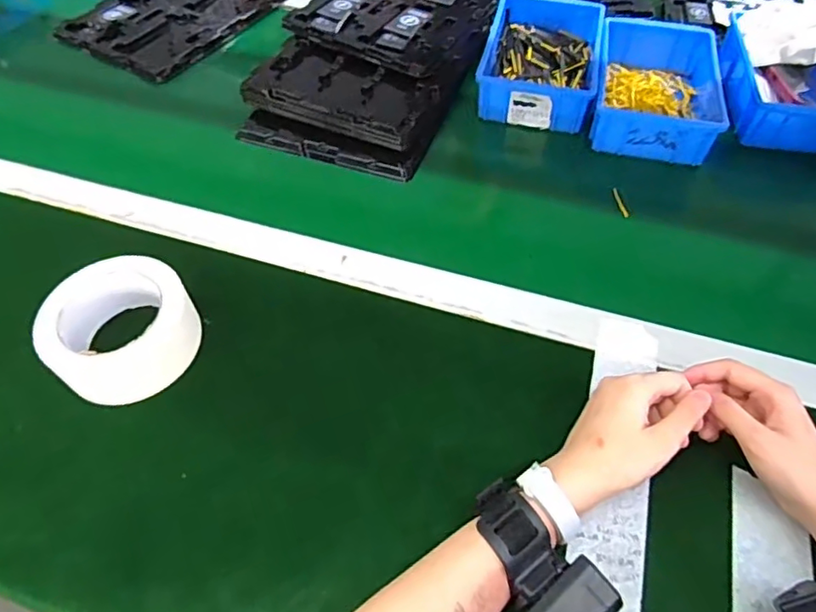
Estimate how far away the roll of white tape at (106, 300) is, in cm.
47.1
